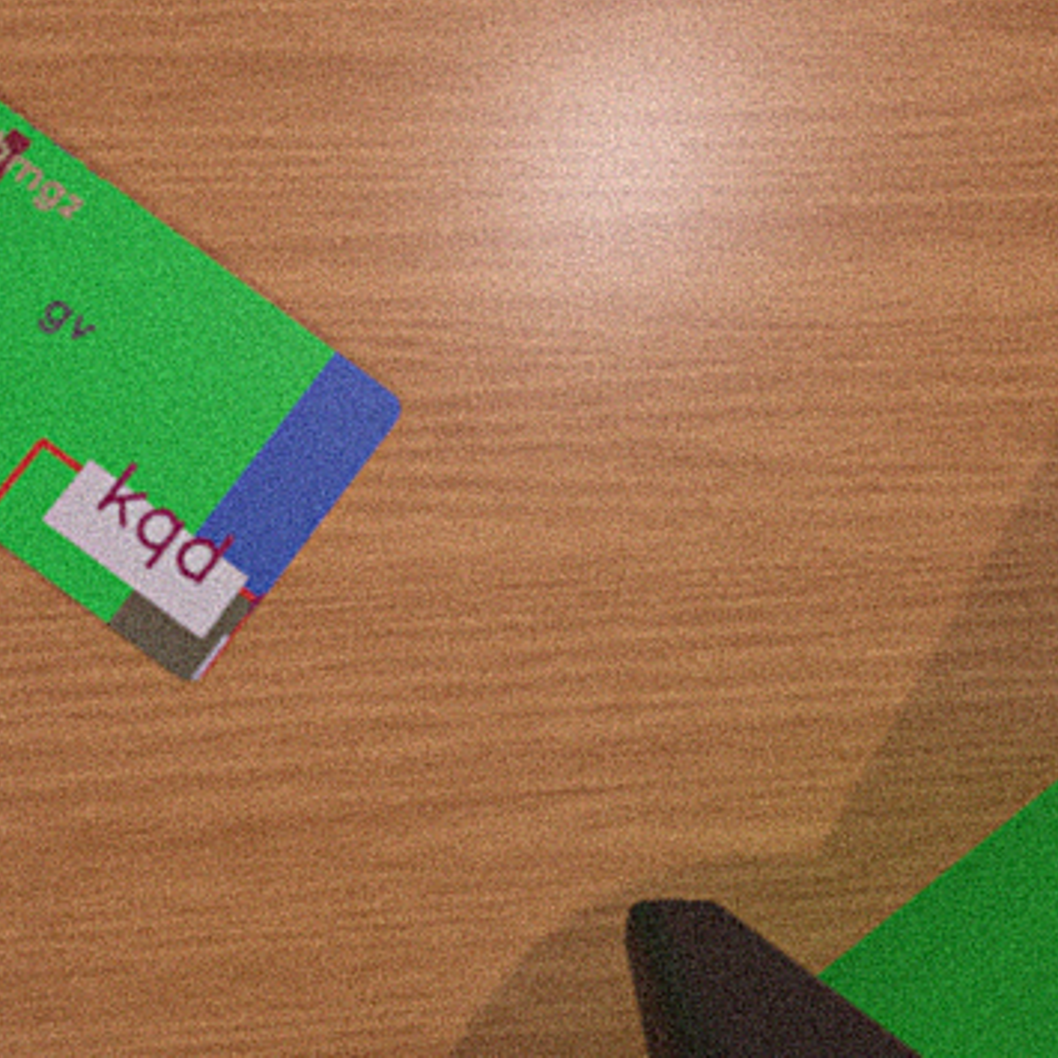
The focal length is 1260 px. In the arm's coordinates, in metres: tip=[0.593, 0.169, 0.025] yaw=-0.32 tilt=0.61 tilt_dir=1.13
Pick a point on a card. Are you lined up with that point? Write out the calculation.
Card: pixel (73, 379)
Going straight down, the gripper lands at: (230, 817)
Error right in the image ≈ -0.026 m
Error up in the image ≈ 0.064 m
Image right, in the arm's axes = (cos(yaw), sin(yaw)) = (cos(-0.32), sin(-0.32)) = (0.949, -0.315)
Image up, in the arm's axes = (-sin(yaw), cos(yaw)) = (0.315, 0.949)
Move = error right * image right + error up * image up = -0.026 * (0.949, -0.315) + 0.064 * (0.315, 0.949) = (-0.005, 0.069) m
Goal = tip + move = (0.593, 0.169) + (-0.005, 0.069) = (0.588, 0.238) m
Length of the move = sqrt((-0.005)^2 + 0.069^2) = 0.069 m
Lined up (within 0.02 m)? 0.069 >= 0.02, so no
